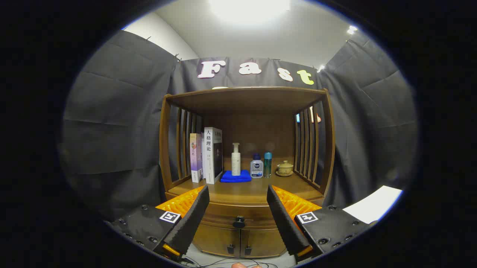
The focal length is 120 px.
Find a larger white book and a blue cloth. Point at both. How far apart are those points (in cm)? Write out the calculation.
Larger white book: at (212, 133), depth ≈ 48.8 cm
Blue cloth: at (244, 178), depth ≈ 51.3 cm
Gap in the image plane ≈ 25.8 cm
Depth gap = 51.3 − 48.8 = 2.5 cm
Straight-line distance = √(gap in the image plane² + depth gap²) = √(25.8² + 2.5²) = 25.9 cm
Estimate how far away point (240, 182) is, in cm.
50.0
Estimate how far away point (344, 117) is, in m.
0.916
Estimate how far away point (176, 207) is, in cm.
8.3
